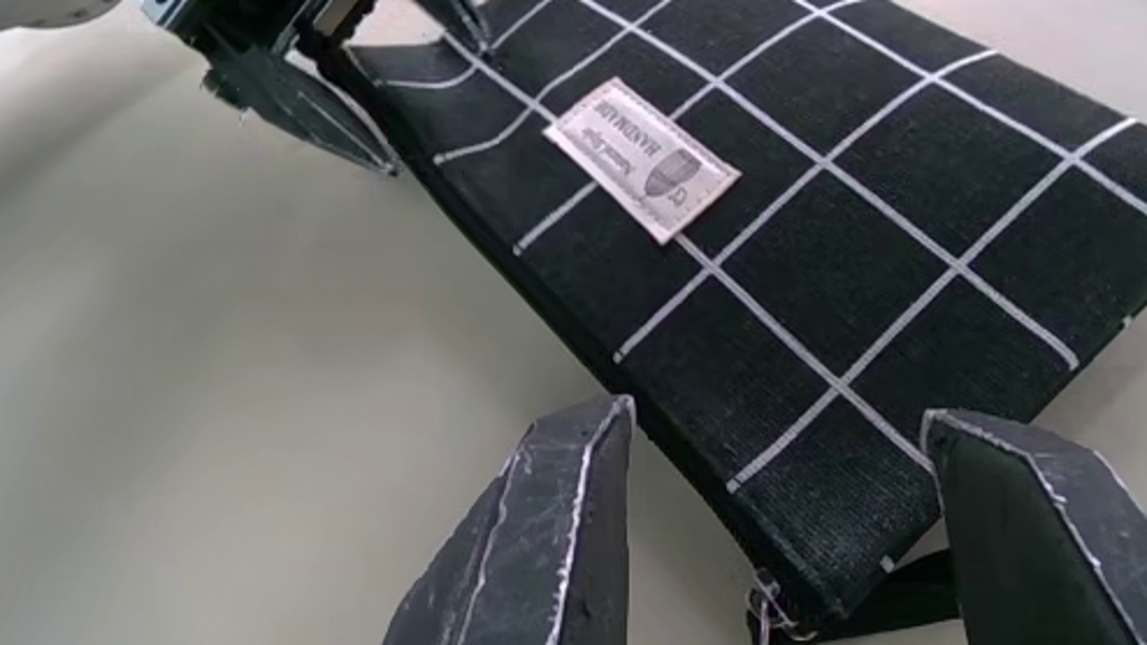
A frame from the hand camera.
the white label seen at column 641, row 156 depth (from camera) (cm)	23.7
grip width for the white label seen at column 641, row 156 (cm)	2.5
